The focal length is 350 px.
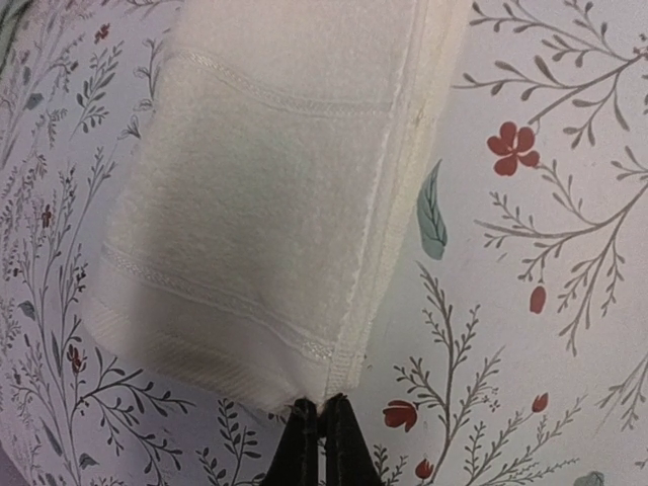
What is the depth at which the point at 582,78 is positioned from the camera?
0.09 m

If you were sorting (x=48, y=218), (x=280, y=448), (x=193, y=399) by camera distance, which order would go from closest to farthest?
(x=280, y=448), (x=193, y=399), (x=48, y=218)

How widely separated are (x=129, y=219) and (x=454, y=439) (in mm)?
154

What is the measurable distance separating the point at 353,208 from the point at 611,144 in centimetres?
9.8

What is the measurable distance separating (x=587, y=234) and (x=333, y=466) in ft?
0.34

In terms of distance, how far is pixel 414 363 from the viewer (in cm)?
10.6

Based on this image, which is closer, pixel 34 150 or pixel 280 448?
pixel 280 448

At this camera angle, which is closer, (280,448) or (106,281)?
(280,448)

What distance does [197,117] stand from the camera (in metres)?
0.13

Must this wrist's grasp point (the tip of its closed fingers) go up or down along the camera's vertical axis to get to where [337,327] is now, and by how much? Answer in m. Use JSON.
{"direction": "up", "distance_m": 0.022}

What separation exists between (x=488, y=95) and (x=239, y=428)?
15.8 cm

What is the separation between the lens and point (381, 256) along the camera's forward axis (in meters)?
0.11

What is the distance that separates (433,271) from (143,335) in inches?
4.72

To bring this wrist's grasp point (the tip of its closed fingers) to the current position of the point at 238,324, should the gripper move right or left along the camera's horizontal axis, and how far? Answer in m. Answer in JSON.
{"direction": "left", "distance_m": 0.031}

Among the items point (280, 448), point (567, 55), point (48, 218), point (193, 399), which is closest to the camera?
point (280, 448)

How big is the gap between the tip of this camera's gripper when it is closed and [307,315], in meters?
0.03

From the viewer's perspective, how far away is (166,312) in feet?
0.42

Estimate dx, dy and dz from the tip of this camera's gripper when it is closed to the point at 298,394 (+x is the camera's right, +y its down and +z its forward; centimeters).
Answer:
(-0.8, 0.4, 2.1)

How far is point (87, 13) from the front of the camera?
185 mm

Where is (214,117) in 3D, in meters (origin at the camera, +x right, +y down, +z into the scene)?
(-0.042, -0.048, 0.127)

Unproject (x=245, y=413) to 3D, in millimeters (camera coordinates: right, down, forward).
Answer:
(-30, 69, 123)

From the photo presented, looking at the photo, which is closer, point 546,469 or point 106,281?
point 546,469

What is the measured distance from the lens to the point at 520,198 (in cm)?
10.0

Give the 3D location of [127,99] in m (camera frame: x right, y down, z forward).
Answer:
(-0.104, -0.074, 0.155)

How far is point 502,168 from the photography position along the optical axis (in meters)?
0.10

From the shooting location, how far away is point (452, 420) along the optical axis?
3.95 inches

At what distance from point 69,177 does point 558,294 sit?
24.4 cm
